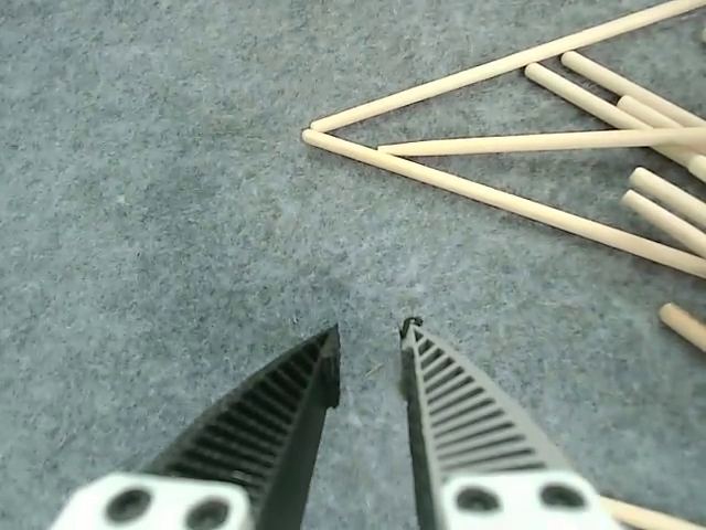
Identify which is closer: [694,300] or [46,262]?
[694,300]

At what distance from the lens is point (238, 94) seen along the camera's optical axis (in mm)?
226

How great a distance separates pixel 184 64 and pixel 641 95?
196 millimetres

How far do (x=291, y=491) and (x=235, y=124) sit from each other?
17.0cm

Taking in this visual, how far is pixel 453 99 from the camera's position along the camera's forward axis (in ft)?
0.654

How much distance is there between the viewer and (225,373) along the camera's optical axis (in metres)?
0.185

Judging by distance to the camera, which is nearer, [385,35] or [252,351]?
[252,351]

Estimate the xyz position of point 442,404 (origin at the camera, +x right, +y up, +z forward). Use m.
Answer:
(0.018, -0.028, 0.100)

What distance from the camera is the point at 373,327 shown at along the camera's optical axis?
17.7 cm

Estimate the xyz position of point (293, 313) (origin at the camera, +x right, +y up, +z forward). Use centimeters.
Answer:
(-2.2, -1.8, 18.6)

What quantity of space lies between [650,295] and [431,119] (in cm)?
10.0

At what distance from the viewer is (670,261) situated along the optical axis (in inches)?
6.26

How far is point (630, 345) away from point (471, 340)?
0.048 metres

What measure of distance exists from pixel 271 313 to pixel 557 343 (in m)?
0.100

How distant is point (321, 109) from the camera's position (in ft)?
0.699

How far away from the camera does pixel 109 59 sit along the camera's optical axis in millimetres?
253

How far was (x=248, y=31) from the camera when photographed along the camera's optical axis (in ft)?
0.778

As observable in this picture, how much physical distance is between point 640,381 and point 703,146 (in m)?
0.080

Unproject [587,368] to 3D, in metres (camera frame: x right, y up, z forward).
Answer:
(0.074, -0.033, 0.157)

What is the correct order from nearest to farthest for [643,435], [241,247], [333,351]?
[333,351]
[643,435]
[241,247]

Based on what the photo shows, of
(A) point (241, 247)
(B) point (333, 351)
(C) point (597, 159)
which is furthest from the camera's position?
(A) point (241, 247)

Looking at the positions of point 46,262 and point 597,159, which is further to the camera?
point 46,262

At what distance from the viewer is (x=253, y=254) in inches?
7.80
